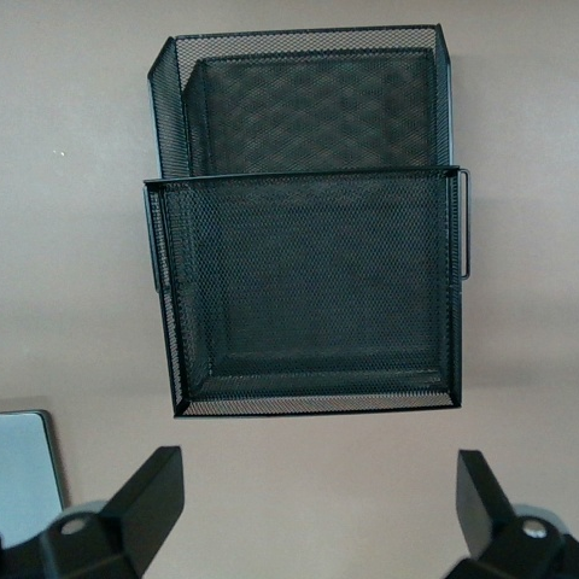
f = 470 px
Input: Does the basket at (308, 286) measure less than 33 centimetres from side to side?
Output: yes
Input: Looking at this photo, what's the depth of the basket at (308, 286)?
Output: The depth is 0.523 metres.
